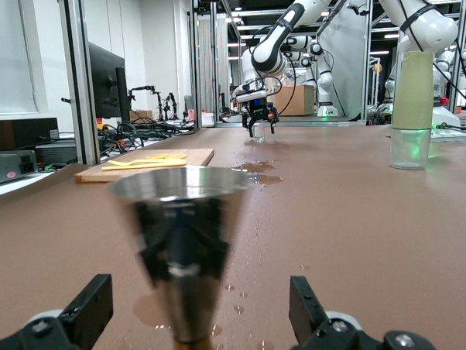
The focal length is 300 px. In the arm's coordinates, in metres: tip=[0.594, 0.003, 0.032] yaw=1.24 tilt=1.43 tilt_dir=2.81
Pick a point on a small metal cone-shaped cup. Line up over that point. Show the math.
Small metal cone-shaped cup: at (179, 234)
Going straight down, the gripper lands at: (204, 317)
Gap right in the image ~ -0.006 m
Gap up in the image ~ -0.029 m (measured in the arm's xy plane; from this camera angle, the point appears above the landing spot)
Image right, in the arm's axes = (cos(yaw), sin(yaw)) = (cos(1.24), sin(1.24)) = (0.325, 0.946)
Image up, in the arm's axes = (-sin(yaw), cos(yaw)) = (-0.946, 0.325)
Move = gap right * image right + gap up * image up = -0.006 * (0.325, 0.946) + (-0.029) * (-0.946, 0.325) = (0.025, -0.015) m
Goal = tip + move = (0.594, 0.003) + (0.025, -0.015) = (0.619, -0.012) m
Distance to move = sqrt(0.025**2 + (-0.015)**2) = 0.029 m
Already lined up (within 0.02 m)? 0.029 >= 0.02, so no
